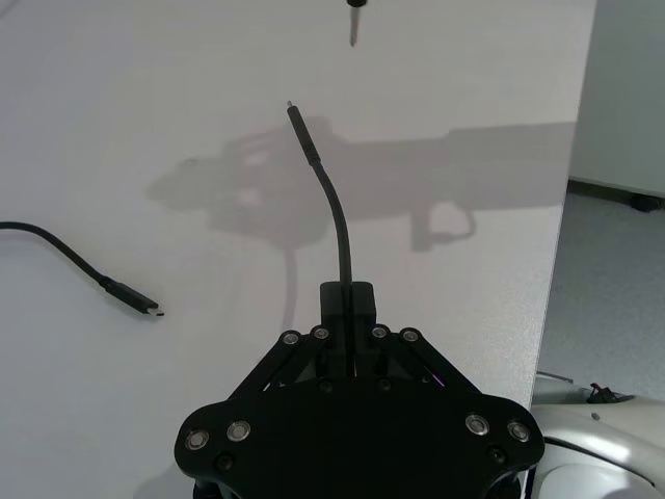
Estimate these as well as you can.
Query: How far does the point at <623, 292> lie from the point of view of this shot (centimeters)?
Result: 111 centimeters
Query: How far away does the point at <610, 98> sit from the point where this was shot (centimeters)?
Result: 95 centimeters
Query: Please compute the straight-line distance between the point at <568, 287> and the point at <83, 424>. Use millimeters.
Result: 1201 millimeters
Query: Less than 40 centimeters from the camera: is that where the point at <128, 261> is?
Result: yes
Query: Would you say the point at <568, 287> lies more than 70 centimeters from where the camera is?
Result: yes
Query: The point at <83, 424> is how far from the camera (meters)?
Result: 0.20 meters
